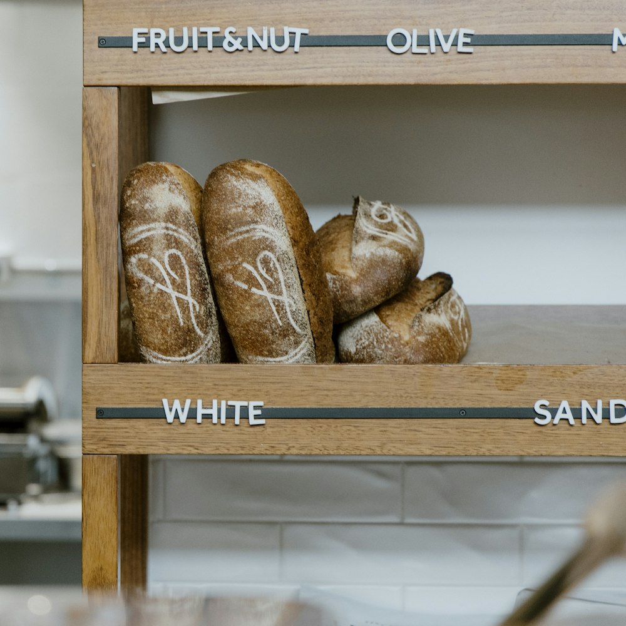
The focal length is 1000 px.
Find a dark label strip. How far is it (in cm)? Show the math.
Location: (351, 413)
Edge pixels: (96, 413), (606, 413)
Size in pixels = 606 - 96 = 510 px
True size: about 61.0 cm
Distance = focal length * true size / size in pixels = 1000 * 61.0 / 510 = 119.6 cm
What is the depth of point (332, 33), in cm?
118.8
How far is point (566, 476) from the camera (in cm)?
154.9
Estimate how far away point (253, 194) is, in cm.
117.9
